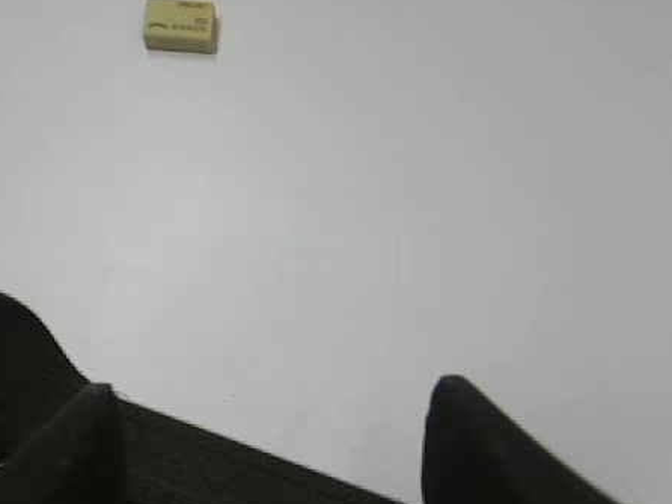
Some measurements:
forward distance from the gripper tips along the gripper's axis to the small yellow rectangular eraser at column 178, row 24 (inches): 10
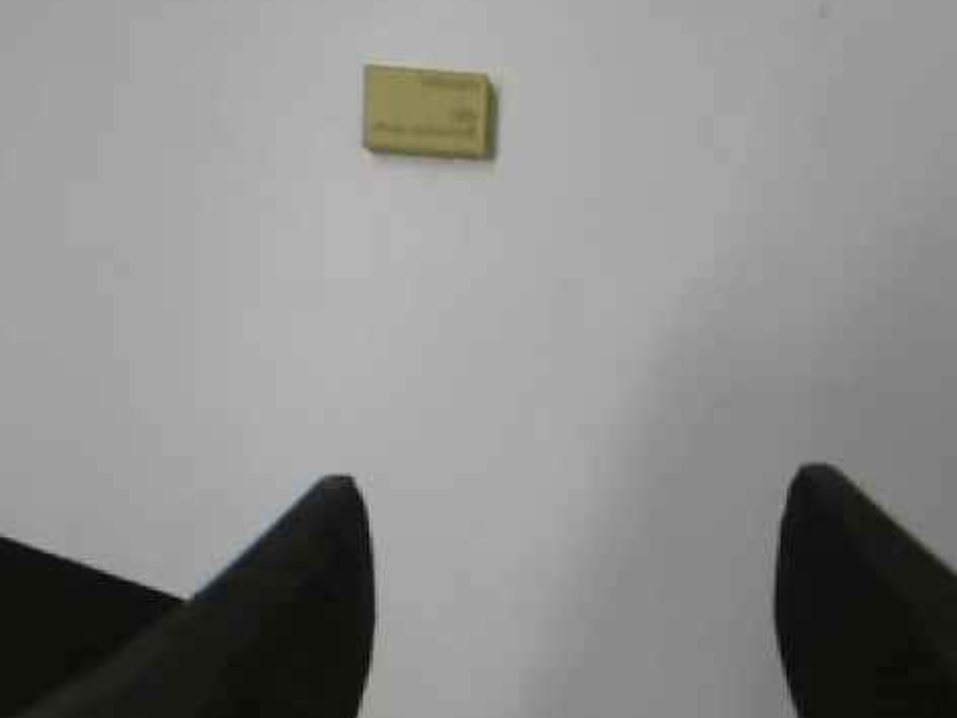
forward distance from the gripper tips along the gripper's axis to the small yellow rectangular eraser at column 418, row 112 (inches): 6
